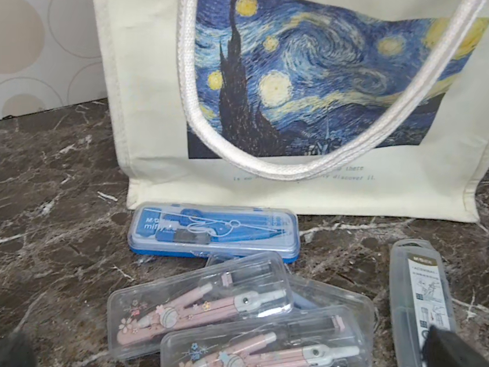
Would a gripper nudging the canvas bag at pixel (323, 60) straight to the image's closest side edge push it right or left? right
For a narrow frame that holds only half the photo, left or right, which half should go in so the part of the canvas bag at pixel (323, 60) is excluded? left
